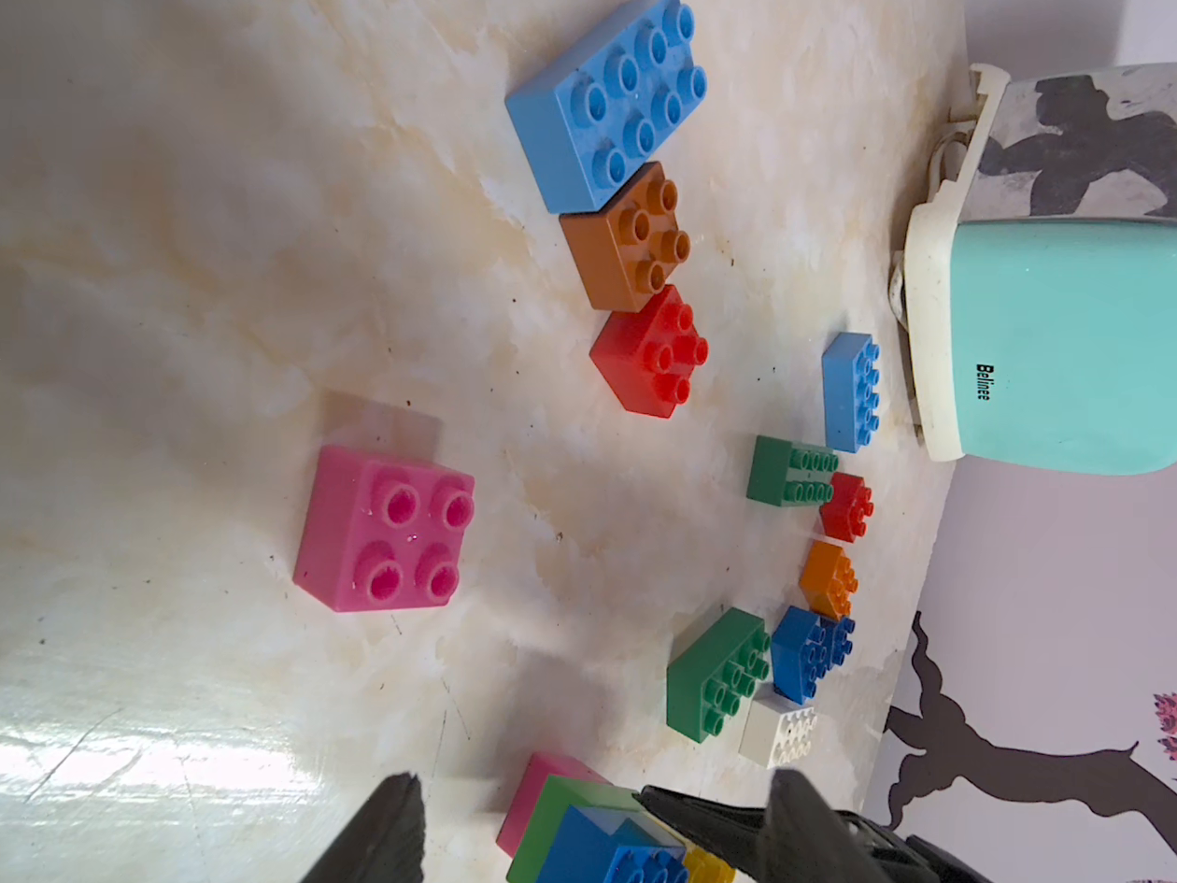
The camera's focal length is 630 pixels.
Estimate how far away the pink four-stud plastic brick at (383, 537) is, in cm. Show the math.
Actual size ~ 3.5 cm
Edge pixels: (305, 521), (460, 554)
Apparent size = sqrt((460 - 305)**2 + (554 - 521)**2) = 158 px
Distance = focal length * actual size / apparent size = 630 * 3.5 / 158 = 14.0 cm
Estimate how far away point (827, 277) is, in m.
0.352
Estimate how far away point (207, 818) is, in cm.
13.7
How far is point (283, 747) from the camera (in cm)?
14.8
